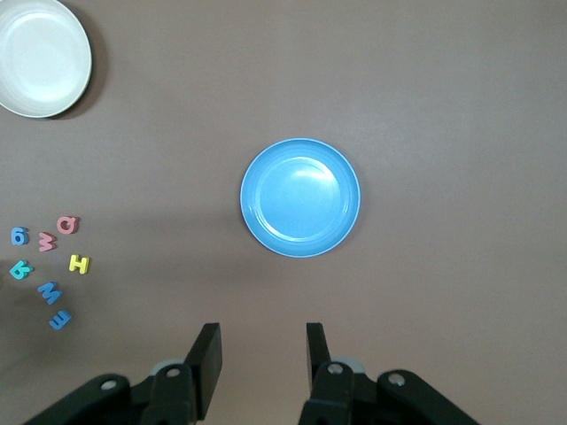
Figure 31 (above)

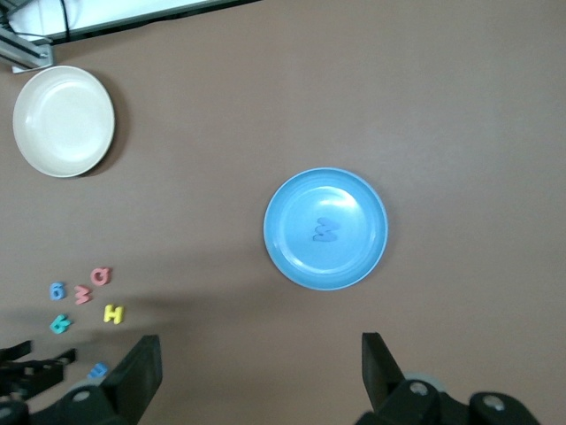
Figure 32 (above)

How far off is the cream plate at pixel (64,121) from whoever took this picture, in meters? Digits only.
0.629

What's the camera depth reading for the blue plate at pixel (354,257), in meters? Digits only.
0.560

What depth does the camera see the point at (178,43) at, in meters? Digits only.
0.596

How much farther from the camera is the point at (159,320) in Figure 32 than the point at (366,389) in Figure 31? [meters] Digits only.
0.512

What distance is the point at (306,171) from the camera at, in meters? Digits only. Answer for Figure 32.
0.551

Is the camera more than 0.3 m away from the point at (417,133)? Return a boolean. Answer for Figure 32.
True

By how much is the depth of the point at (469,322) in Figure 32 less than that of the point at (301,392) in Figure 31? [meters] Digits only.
0.086

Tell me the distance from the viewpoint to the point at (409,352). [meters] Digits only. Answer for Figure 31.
0.611

